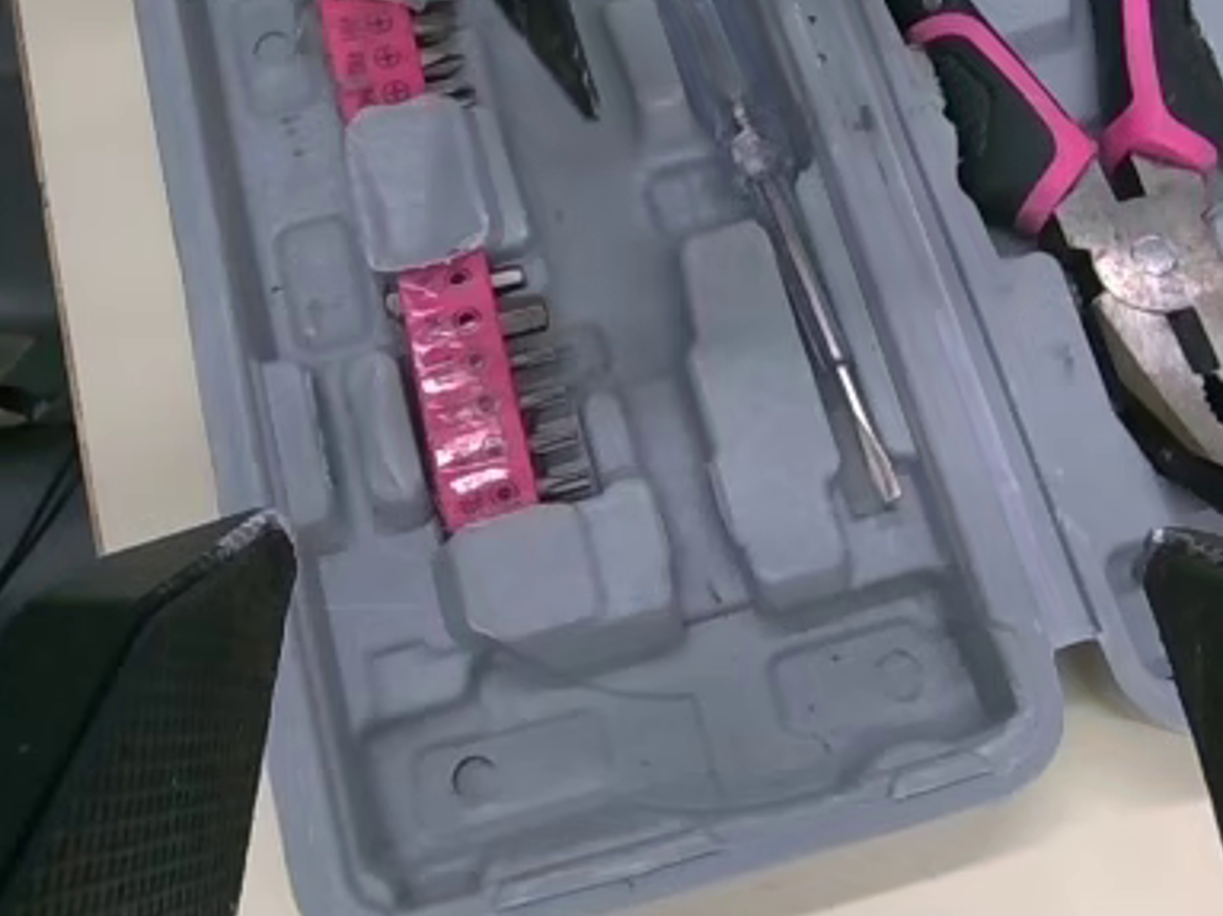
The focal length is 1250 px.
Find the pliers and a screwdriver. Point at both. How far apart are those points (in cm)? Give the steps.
Pliers: at (1116, 205), depth ~ 21.6 cm
Screwdriver: at (704, 17), depth ~ 23.6 cm
Difference in the image plane ~ 8.1 cm
Depth difference = 23.6 - 21.6 = 2.0 cm
Total distance = sqrt(difference in the image plane**2 + depth difference**2) = sqrt(8.1**2 + 2.0**2) = 8.3 cm
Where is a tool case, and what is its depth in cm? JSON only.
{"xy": [716, 668], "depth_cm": 20.5}
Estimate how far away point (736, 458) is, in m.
0.21
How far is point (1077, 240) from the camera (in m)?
0.21
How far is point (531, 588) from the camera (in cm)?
20.3
